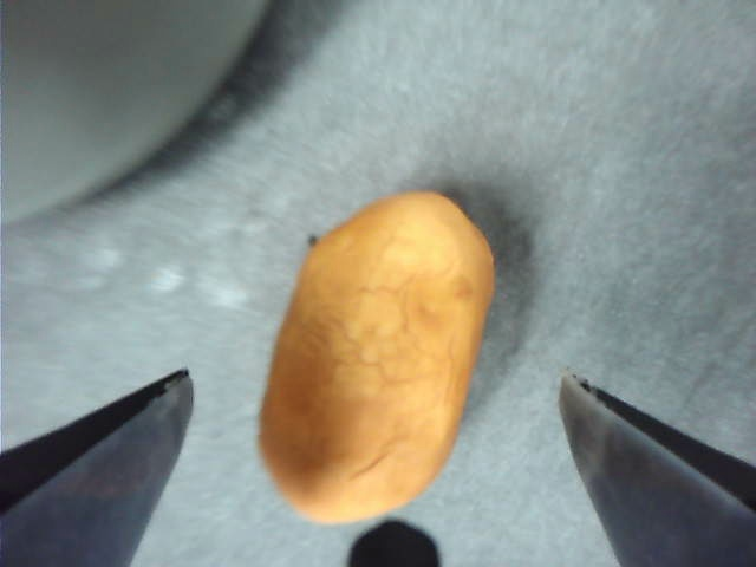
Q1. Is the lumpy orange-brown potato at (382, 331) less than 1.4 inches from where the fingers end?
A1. Yes

